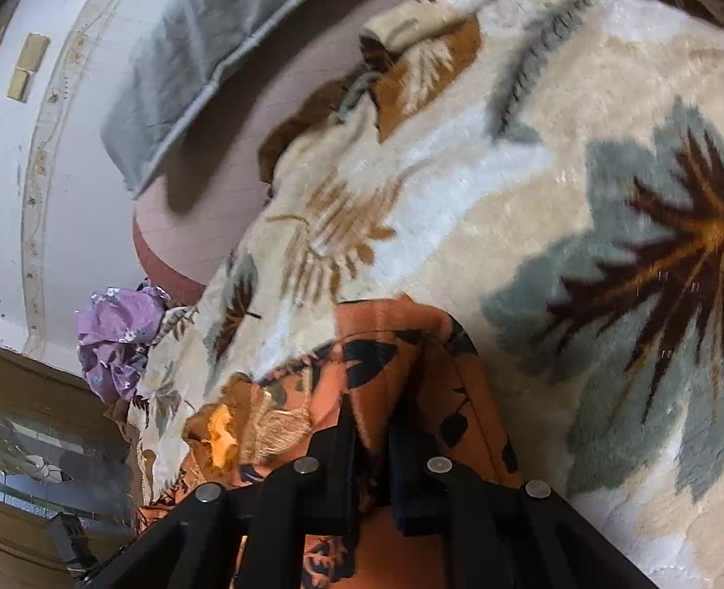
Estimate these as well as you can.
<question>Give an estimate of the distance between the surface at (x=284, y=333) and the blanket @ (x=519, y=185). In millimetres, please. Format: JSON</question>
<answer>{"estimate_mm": 192}</answer>
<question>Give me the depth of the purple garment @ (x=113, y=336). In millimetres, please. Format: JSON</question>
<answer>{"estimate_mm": 485}</answer>
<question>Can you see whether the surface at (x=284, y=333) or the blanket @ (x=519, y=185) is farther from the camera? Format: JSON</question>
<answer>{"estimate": "surface at (x=284, y=333)"}</answer>
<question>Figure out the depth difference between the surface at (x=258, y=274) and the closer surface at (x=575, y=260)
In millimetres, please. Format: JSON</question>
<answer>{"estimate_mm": 221}</answer>
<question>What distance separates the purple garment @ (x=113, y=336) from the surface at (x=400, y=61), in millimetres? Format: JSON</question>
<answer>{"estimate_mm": 648}</answer>
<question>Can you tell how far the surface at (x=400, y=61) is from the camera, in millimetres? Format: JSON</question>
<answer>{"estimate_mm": 244}</answer>
